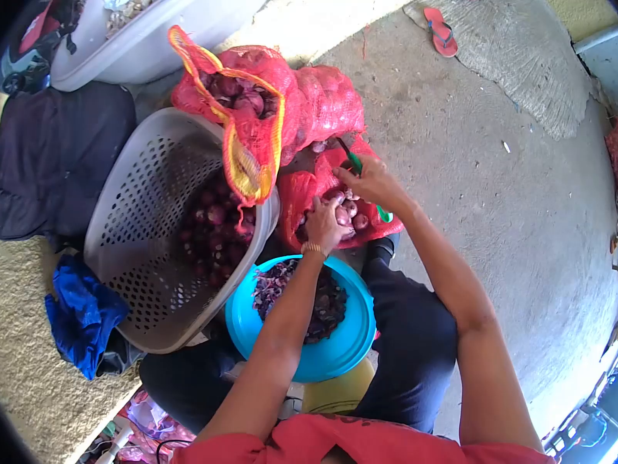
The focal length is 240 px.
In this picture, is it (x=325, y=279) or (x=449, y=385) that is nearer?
(x=449, y=385)

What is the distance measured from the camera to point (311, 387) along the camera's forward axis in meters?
0.629

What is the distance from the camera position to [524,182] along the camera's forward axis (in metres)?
0.665

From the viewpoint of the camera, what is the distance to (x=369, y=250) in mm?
691

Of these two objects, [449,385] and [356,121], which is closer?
[449,385]

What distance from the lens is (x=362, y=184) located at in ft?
1.160

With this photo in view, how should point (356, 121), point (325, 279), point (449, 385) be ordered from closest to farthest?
point (449, 385)
point (356, 121)
point (325, 279)

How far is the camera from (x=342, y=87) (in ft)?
1.720

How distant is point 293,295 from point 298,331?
5.9cm

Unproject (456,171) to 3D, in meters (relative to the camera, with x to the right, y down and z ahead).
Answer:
(0.497, -0.207, 0.680)

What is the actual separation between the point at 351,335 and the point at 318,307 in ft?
0.440

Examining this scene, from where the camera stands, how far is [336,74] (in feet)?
1.666

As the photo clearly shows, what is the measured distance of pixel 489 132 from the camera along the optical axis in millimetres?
657

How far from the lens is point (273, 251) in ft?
2.440

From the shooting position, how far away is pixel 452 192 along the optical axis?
0.689 m

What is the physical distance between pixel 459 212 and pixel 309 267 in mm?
589

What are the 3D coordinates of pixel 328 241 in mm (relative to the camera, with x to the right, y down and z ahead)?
(38, 20, 472)

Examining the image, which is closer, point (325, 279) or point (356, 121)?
point (356, 121)

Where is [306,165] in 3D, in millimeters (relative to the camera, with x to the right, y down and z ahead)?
(-10, -197, 698)

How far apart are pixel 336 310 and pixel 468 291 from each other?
0.511 m

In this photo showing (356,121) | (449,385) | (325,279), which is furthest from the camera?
(325,279)

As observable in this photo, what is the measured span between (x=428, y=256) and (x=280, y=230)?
0.479 m

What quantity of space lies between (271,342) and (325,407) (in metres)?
0.327
